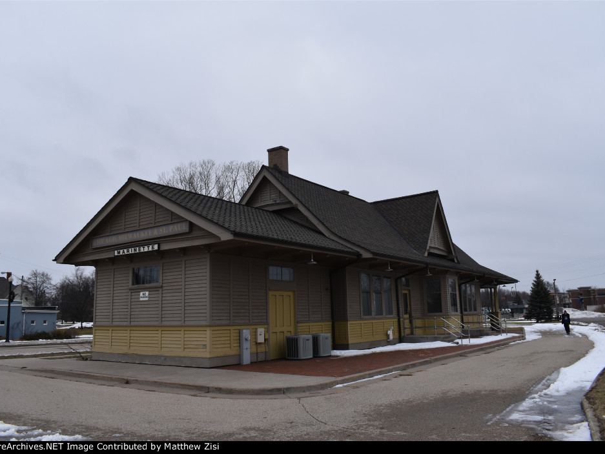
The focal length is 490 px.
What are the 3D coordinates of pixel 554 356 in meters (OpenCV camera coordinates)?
(8.24, 4.22, 16.22)

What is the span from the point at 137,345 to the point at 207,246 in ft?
15.5

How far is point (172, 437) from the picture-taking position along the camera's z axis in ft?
21.0

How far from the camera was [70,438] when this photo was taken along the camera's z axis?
20.7ft

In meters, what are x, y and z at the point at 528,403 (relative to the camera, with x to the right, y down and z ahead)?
(3.89, 3.04, 8.56)

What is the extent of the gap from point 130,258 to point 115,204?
1946 millimetres

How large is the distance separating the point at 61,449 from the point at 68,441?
368 mm

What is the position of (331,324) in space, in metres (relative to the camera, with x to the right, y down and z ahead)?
(1.12, 3.78, 19.13)

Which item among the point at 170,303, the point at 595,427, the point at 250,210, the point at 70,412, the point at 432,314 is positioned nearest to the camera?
the point at 595,427

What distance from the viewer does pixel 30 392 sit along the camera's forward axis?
34.8 feet

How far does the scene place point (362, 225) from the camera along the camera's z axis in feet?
78.2

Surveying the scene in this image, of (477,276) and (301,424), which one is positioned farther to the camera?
(477,276)

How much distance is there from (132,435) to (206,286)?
7.86m

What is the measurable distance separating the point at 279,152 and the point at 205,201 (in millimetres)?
7259

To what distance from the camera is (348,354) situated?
17.8 meters

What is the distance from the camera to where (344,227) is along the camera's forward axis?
21205 millimetres

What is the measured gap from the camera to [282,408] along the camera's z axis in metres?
8.56

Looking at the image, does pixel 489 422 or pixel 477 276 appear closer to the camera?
pixel 489 422

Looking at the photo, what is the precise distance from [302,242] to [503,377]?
675 cm

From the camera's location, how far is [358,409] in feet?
27.1

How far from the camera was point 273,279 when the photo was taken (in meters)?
16.7

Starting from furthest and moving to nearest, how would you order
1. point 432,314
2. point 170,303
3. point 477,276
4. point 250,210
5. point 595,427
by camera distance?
point 477,276 → point 432,314 → point 250,210 → point 170,303 → point 595,427

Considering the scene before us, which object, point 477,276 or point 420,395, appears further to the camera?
point 477,276
